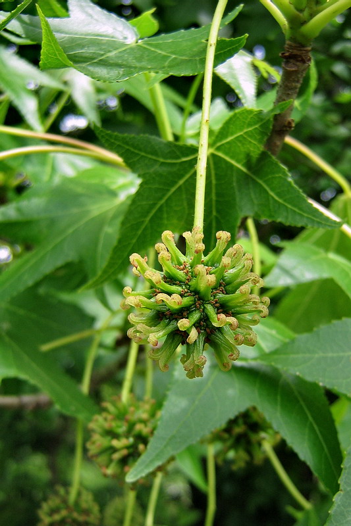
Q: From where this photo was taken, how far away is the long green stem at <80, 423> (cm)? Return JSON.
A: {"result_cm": 25.8}
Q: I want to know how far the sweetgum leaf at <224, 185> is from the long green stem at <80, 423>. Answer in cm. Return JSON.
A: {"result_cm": 10.2}
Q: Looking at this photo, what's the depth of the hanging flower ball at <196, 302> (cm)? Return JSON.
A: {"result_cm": 16.0}
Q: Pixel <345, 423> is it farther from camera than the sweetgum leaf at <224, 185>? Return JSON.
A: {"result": true}
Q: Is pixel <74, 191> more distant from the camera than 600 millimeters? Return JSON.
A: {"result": false}
